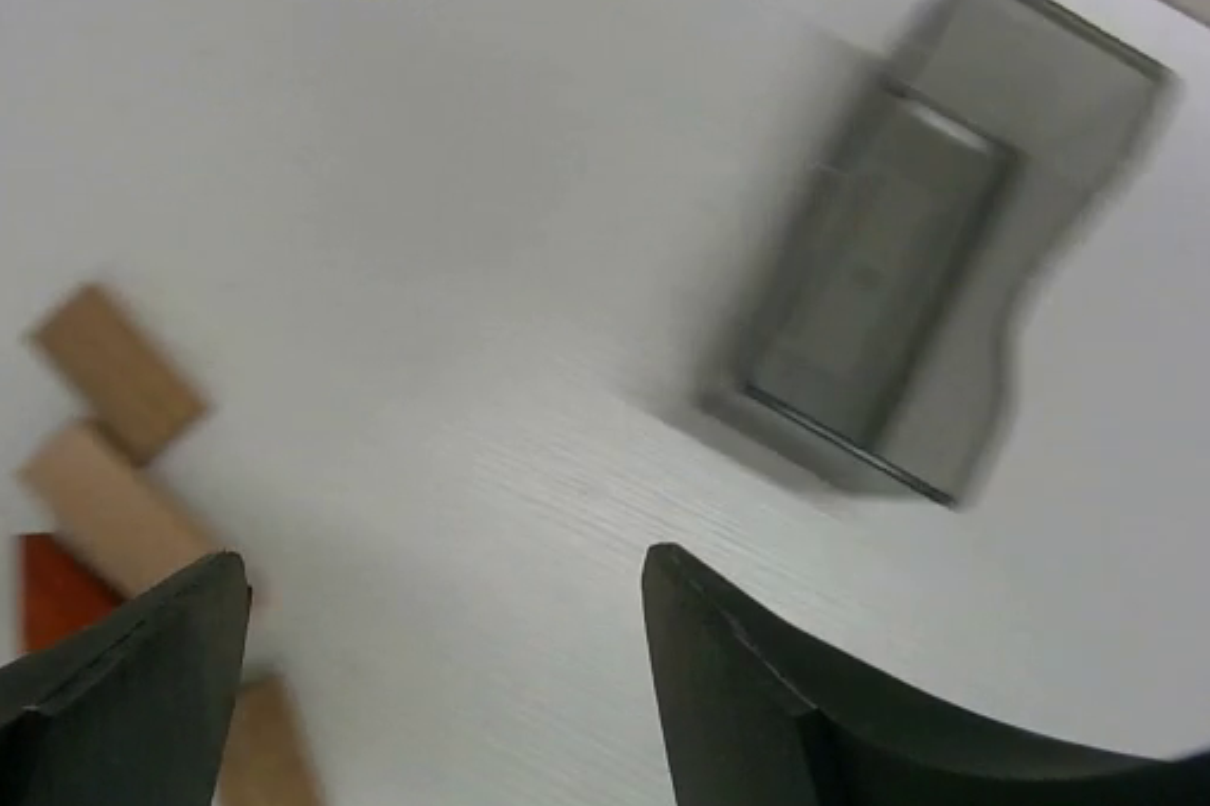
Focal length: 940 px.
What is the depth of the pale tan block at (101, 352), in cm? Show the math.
Real size: about 6.0 cm
Edge pixels: (62, 306), (175, 438)
Apparent size = sqrt((175 - 62)^2 + (438 - 306)^2) = 174 px
Distance from the camera = focal length * real size / apparent size = 940 * 6.0 / 174 = 32.4 cm
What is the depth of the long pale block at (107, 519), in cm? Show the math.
Real size: about 3.3 cm
Edge pixels: (76, 551), (148, 479)
Apparent size = sqrt((148 - 76)^2 + (551 - 479)^2) = 102 px
Distance from the camera = focal length * real size / apparent size = 940 * 3.3 / 102 = 30.4 cm
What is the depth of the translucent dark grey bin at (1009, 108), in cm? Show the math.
Real size: about 8.4 cm
Edge pixels: (813, 172), (1026, 279)
Apparent size = sqrt((1026 - 813)^2 + (279 - 172)^2) = 238 px
Distance from the camera = focal length * real size / apparent size = 940 * 8.4 / 238 = 33.2 cm
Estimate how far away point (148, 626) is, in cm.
10.8
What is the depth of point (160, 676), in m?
0.11
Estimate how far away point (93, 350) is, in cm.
31.9
